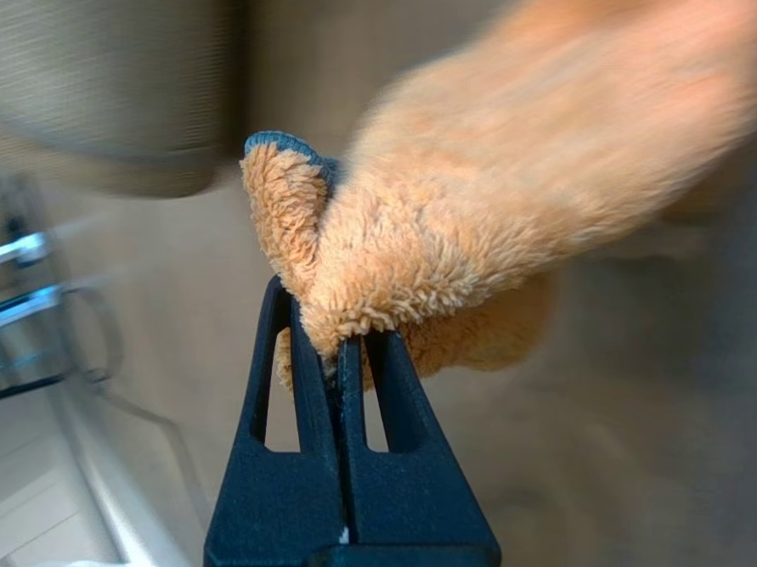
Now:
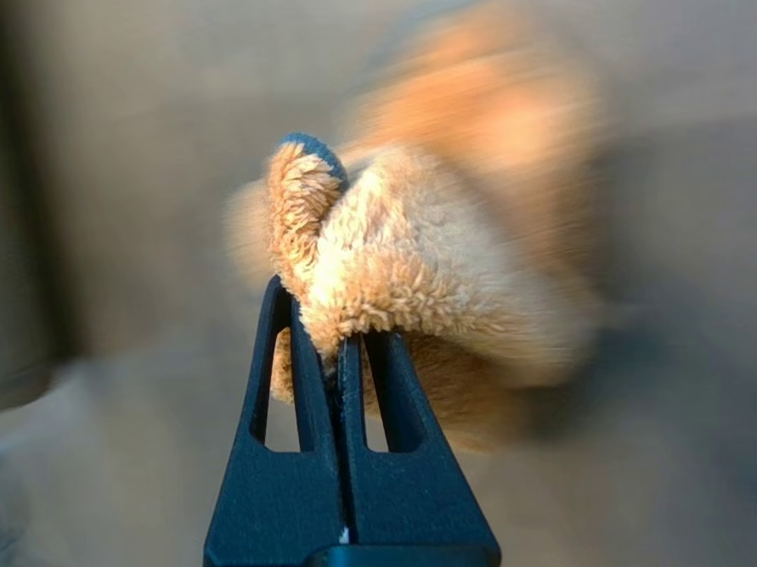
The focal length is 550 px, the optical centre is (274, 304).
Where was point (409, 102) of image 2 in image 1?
out of view
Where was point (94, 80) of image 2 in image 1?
out of view
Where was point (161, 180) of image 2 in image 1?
out of view
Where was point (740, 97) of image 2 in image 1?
out of view
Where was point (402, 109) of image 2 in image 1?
out of view
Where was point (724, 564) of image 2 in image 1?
out of view
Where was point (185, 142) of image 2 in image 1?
out of view
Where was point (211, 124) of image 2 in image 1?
out of view
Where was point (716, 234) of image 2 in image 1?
out of view
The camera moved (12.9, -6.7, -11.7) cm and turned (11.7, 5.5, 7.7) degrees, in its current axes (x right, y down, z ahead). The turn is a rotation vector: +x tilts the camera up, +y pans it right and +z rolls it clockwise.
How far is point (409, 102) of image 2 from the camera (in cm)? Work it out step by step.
In image 1: out of view, so can't triangulate
Estimated depth ≈ 13.7 cm
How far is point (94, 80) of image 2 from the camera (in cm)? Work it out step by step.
In image 1: out of view, so can't triangulate
Estimated depth ≈ 26.6 cm
